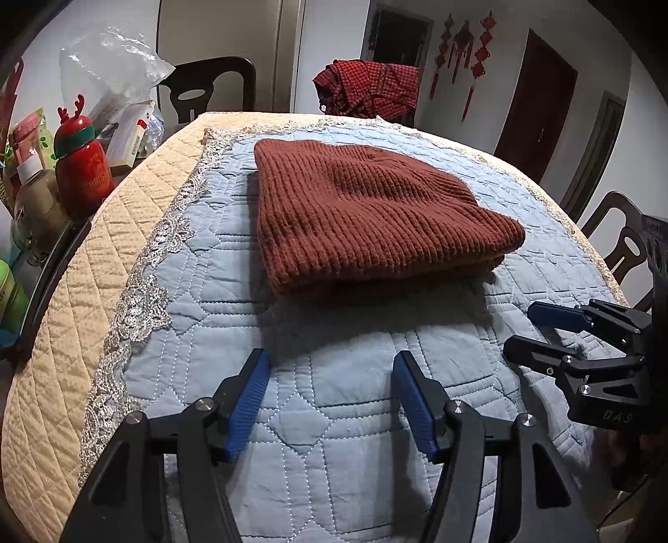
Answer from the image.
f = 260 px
Estimate the distance between the camera and the rust-brown ribbed knit garment at (368, 216). Report lengths in millimeters. Reply in plain English.
=> Relative to the camera, the rust-brown ribbed knit garment at (368, 216) sits at a depth of 134 mm.
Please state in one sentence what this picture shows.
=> The picture shows robotic grippers positioned around a reddish-brown knitted item on a table with a quilted covering.
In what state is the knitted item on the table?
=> The knitted item is folded.
How far from the camera would you say the red checked cloth at (371, 88) is? Report lengths in millimeters. Reply in plain English.
=> Measured from the camera, the red checked cloth at (371, 88) is 814 mm away.
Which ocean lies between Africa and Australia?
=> The Indian Ocean lies between Africa and Australia.
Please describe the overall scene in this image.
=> A reddish-brown ribbed knitted item lies on a table covered with light blue and cream quilted fabric edged in lace. Black grippers with blue pads extend into view from the bottom and the right, while bottles and a clear plastic bag sit at the left. Dark chairs, a red checked cloth, doorways and red hanging decorations appear in the background.
